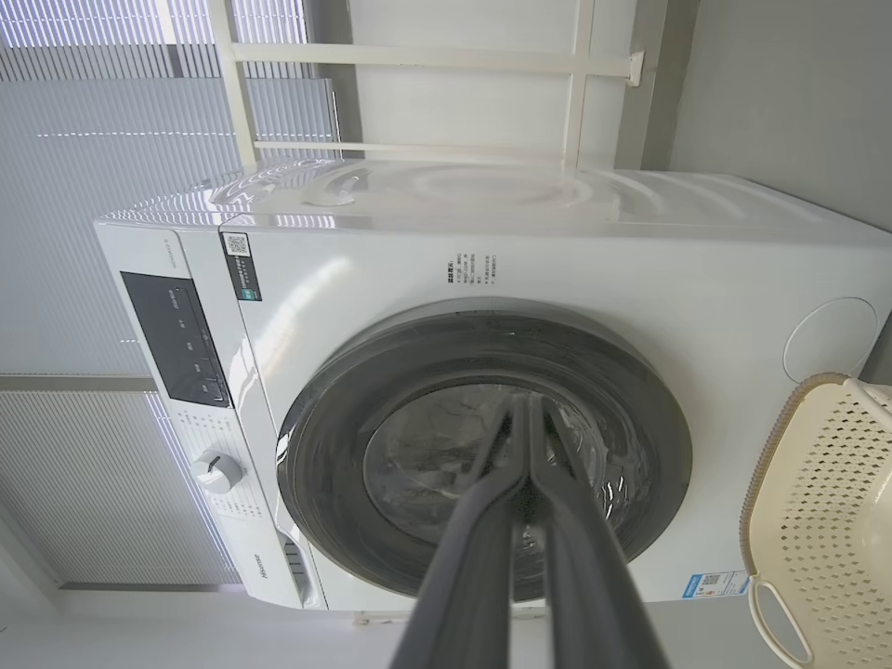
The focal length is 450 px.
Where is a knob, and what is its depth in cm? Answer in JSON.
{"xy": [215, 467], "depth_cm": 54.0}
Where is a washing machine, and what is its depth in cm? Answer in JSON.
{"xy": [363, 295], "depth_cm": 44.4}
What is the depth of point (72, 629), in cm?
192.4
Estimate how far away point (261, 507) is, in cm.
58.4
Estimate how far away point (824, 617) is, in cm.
49.2
